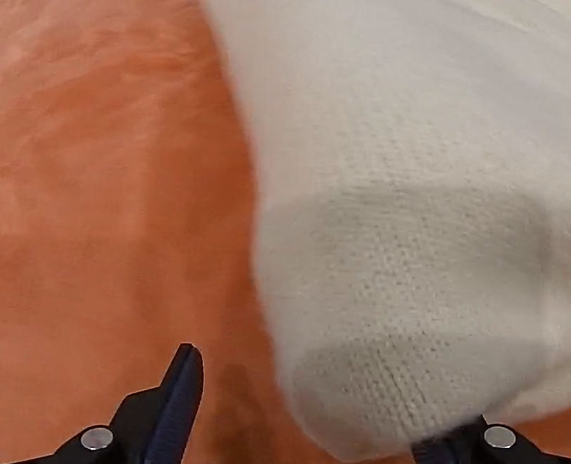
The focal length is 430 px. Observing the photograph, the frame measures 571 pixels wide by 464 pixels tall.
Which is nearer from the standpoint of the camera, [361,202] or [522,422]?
[361,202]

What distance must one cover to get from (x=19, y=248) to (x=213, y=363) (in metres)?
0.093

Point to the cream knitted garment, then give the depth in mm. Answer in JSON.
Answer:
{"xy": [446, 167], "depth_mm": 93}

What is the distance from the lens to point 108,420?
119mm

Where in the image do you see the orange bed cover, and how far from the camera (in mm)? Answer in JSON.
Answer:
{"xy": [12, 208], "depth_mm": 160}

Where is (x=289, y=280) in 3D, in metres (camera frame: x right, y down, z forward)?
(0.001, 0.011, 0.096)

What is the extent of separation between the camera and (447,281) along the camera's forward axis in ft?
0.281

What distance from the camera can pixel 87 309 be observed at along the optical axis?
0.452ft

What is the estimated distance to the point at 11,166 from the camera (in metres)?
0.174

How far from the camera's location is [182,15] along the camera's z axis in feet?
0.806

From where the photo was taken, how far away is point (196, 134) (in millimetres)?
185

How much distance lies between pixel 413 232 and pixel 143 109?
0.503 ft

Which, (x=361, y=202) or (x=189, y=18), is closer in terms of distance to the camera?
(x=361, y=202)

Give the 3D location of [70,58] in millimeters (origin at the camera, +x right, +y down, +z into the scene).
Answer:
(-129, -104, 221)

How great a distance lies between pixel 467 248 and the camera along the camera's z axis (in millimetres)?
89

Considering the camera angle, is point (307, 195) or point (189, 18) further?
point (189, 18)

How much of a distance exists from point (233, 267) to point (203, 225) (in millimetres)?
21

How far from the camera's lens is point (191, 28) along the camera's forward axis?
23.6cm

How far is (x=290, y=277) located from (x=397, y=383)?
33 mm
